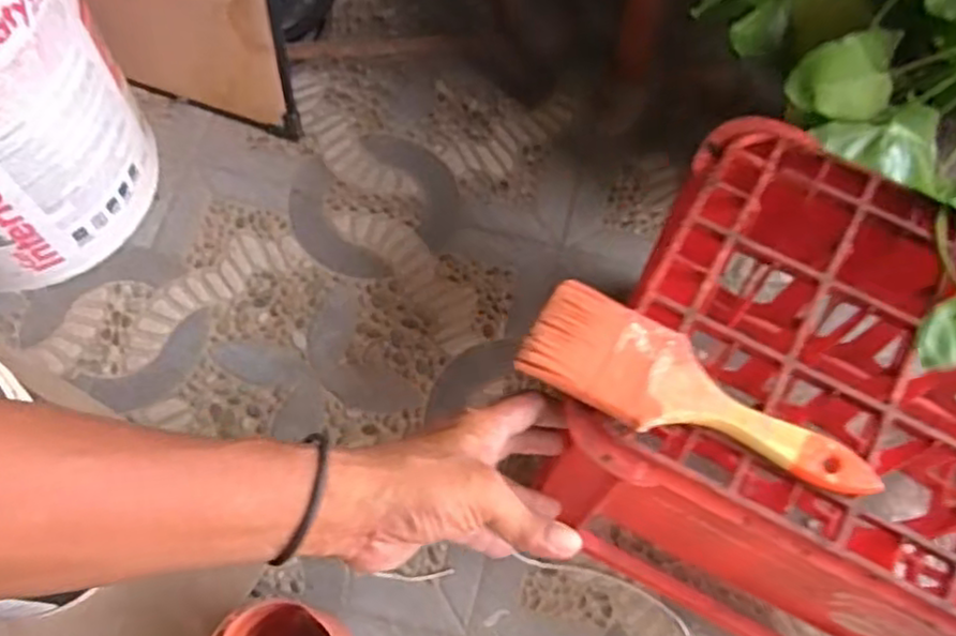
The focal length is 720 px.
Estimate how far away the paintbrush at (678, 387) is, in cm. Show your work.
Edges: (538, 317), (877, 494)
True size parallel to the image plane ≈ 21.6 cm
Size in pixels = sqrt((877 - 538)^2 + (494 - 317)^2) = 382 px
Depth = focal length * true size / size in pixels = 720 * 21.6 / 382 = 40.7 cm
